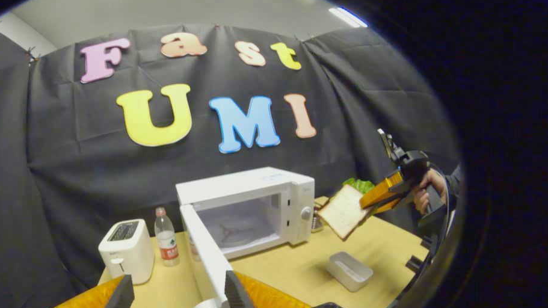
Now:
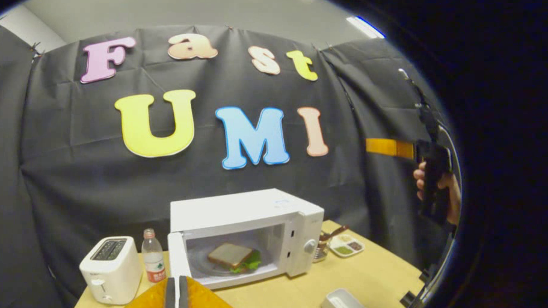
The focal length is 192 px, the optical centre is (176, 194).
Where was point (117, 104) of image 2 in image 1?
[119, 100]
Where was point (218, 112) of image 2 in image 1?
[212, 103]
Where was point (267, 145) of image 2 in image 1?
[258, 129]
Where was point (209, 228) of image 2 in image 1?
[214, 199]
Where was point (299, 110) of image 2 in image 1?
[286, 97]
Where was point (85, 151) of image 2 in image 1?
[91, 145]
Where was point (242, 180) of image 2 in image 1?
[238, 162]
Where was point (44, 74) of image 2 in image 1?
[43, 76]
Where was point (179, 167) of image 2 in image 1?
[179, 154]
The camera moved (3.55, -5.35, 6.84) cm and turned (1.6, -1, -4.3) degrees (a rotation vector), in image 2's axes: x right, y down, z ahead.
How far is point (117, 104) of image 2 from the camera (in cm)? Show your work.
Match in image 1: (119, 100)
Lens distortion: too large to triangulate
Depth ≈ 72.9 cm
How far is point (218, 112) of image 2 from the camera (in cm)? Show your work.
Match in image 1: (212, 103)
Lens distortion: too large to triangulate
Depth ≈ 78.0 cm
